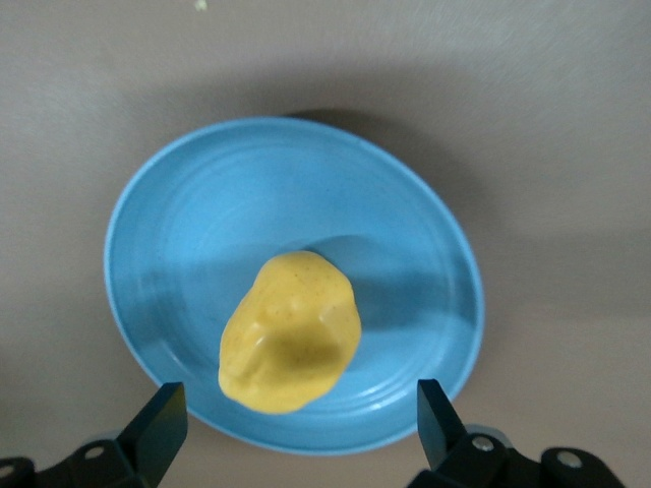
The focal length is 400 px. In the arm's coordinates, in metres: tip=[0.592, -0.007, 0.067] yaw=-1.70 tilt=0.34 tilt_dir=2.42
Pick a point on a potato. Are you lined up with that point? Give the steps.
Potato: pixel (290, 345)
Where the gripper would land: (315, 348)
Gap right in the image ≈ -0.011 m
Gap up in the image ≈ 0.003 m
Image right, in the arm's axes = (cos(yaw), sin(yaw)) = (cos(-1.70), sin(-1.70)) = (-0.129, -0.992)
Image up, in the arm's axes = (-sin(yaw), cos(yaw)) = (0.992, -0.129)
Move = gap right · image right + gap up · image up = -0.011 · (-0.129, -0.992) + 0.003 · (0.992, -0.129) = (0.004, 0.011) m
New position = tip + move = (0.592, -0.007) + (0.004, 0.011) = (0.596, 0.004) m
Distance to move = √(0.004² + 0.011²) = 0.012 m
Lined up (within 0.02 m)? 0.012 < 0.02, so yes
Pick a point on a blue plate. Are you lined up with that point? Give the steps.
Blue plate: pixel (183, 234)
Where the gripper would land: (315, 348)
Gap right in the image ≈ -0.081 m
Gap up in the image ≈ 0.041 m
Image right, in the arm's axes = (cos(yaw), sin(yaw)) = (cos(-1.70), sin(-1.70)) = (-0.129, -0.992)
Image up, in the arm's axes = (-sin(yaw), cos(yaw)) = (0.992, -0.129)
Move = gap right · image right + gap up · image up = -0.081 · (-0.129, -0.992) + 0.041 · (0.992, -0.129) = (0.051, 0.075) m
New position = tip + move = (0.592, -0.007) + (0.051, 0.075) = (0.643, 0.068) m
Distance to move = √(0.051² + 0.075²) = 0.091 m
Lined up (within 0.02 m)? 0.091 ≥ 0.02, so no
